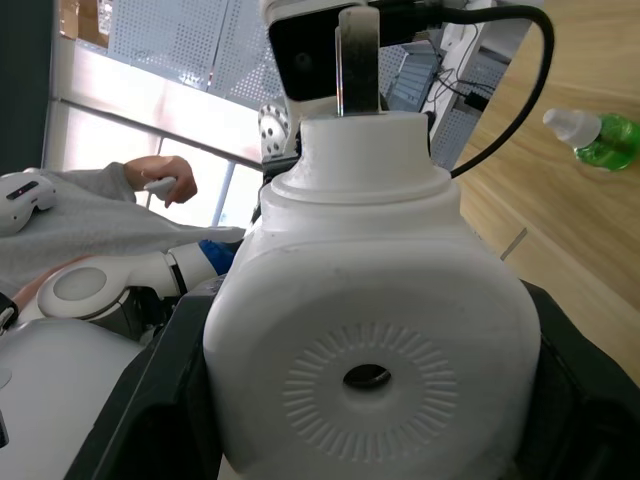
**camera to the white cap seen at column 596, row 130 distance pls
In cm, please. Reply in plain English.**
The white cap seen at column 596, row 130 sits about 32.1 centimetres away.

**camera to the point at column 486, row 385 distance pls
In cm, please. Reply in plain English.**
The point at column 486, row 385 sits about 6.4 centimetres away.

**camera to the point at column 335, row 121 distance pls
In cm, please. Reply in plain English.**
The point at column 335, row 121 sits about 6.3 centimetres away.

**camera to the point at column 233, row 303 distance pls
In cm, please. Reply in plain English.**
The point at column 233, row 303 sits about 6.1 centimetres away.

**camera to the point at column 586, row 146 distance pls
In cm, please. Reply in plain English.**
The point at column 586, row 146 sits about 33.2 centimetres away.

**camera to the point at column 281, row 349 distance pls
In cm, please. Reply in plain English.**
The point at column 281, row 349 sits about 6.2 centimetres away.

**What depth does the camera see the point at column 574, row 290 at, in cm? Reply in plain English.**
That's 33.9 centimetres.

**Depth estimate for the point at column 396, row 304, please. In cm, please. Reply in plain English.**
It's about 6.0 centimetres away.

